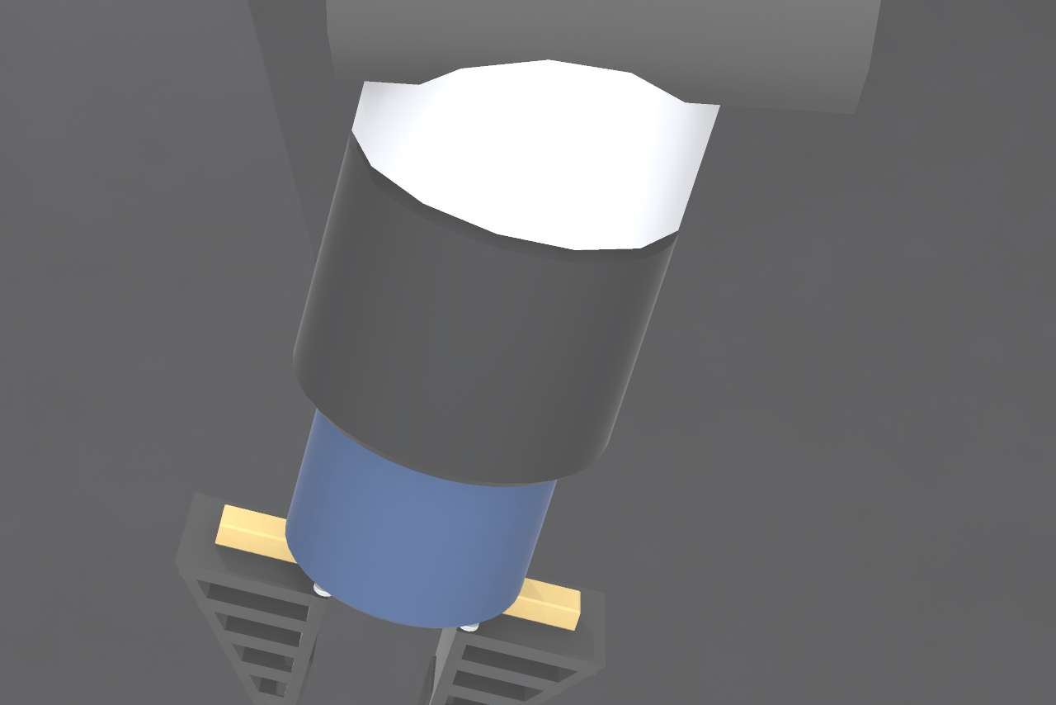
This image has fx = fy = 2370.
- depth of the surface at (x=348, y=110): 0.96 m.
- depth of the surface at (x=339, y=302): 0.51 m.
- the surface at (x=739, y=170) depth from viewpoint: 0.94 m.
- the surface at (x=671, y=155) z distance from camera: 0.48 m.
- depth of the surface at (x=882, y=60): 0.97 m.
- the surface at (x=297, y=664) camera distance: 0.56 m.
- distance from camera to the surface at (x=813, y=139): 0.95 m.
